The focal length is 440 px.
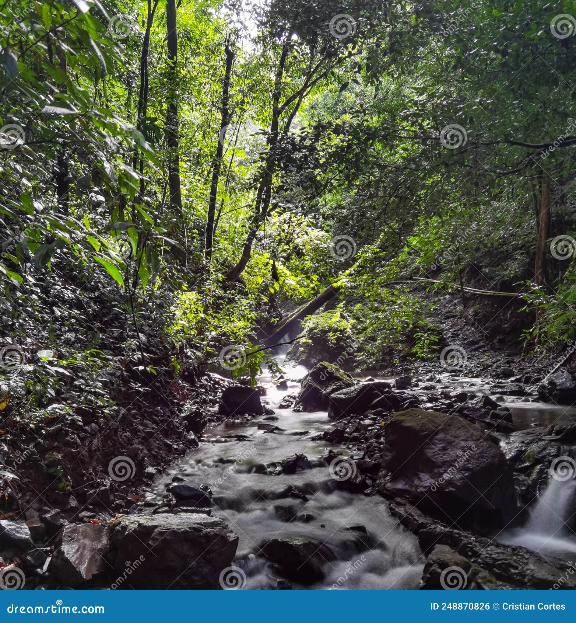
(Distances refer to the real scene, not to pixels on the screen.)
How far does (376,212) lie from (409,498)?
3767mm

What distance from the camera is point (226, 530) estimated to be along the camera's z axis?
3840 millimetres

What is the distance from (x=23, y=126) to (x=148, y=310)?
394 centimetres

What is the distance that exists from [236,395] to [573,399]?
6.82 metres

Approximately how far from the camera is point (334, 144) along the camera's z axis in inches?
228

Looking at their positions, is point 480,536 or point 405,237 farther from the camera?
point 405,237

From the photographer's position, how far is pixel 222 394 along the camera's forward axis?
995 centimetres

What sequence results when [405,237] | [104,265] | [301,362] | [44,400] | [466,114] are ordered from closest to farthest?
[104,265] → [44,400] → [466,114] → [405,237] → [301,362]

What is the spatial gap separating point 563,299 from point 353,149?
13.1 feet

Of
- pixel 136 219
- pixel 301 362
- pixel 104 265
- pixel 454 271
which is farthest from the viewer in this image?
pixel 301 362

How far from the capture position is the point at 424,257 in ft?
28.5

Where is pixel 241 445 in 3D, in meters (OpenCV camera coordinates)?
(-0.80, 2.26, 7.49)

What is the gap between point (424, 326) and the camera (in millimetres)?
14000

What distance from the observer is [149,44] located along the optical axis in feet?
23.8

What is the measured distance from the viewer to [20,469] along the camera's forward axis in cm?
392

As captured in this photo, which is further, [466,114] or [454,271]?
[454,271]

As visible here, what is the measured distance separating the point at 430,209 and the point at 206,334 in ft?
14.3

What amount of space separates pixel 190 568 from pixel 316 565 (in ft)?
3.77

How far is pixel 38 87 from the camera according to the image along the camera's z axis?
5.60ft

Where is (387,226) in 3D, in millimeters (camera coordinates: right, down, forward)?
(1476, -1248, 6527)

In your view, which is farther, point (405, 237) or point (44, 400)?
point (405, 237)

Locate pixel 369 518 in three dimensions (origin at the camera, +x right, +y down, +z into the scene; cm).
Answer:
(91, 231, 493)

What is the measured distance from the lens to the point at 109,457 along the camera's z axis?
502 cm
